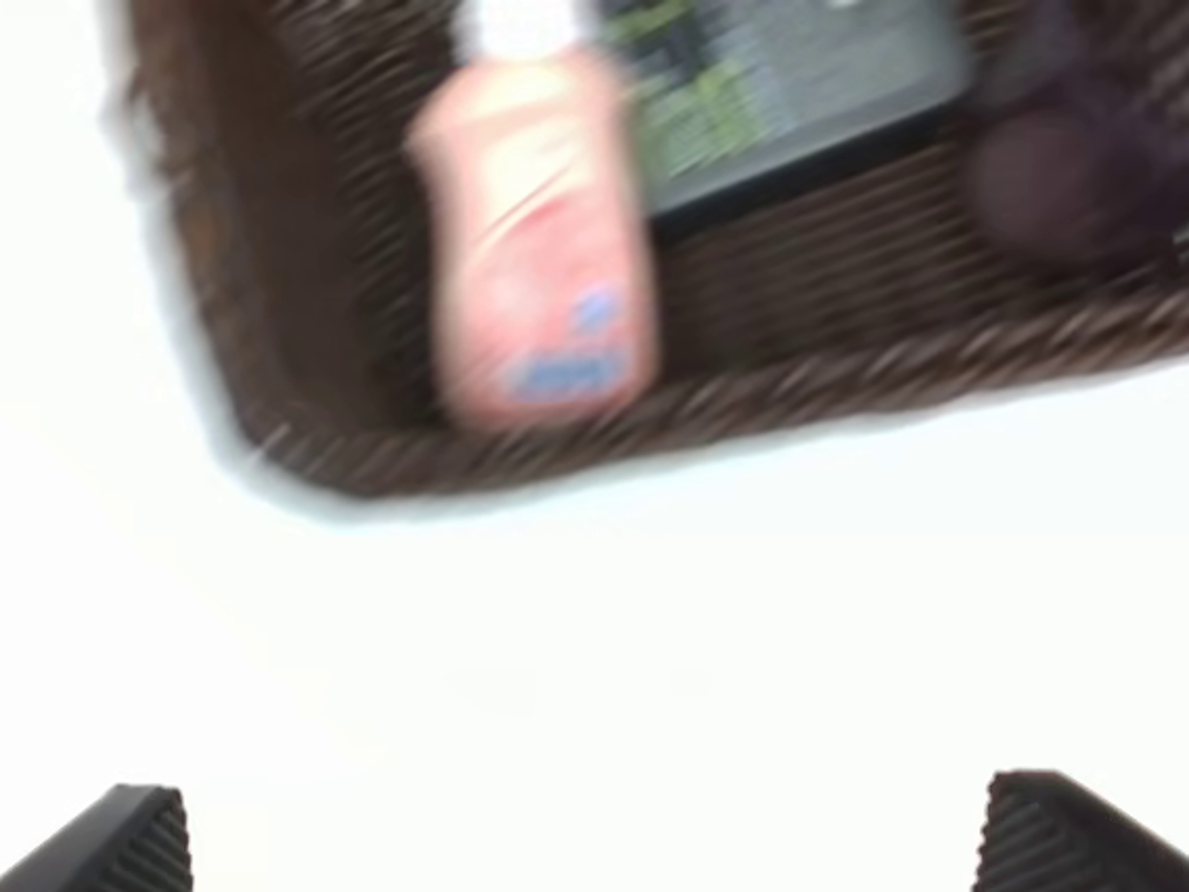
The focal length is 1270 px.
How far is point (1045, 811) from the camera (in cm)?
10.8
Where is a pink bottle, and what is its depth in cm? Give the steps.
Pixel: (532, 260)
Opposite edges: (433, 222), (640, 196)
Span in pixels = √((640 − 433)² + (222 − 196)²) = 209 px
Actual span ≈ 5.5 cm
Distance from the camera = focal length × actual span / span in pixels = 1270 × 5.5 / 209 = 33.4 cm
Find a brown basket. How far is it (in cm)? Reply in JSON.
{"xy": [704, 417], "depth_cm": 26.9}
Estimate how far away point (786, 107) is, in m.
0.337
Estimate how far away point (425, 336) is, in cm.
37.2
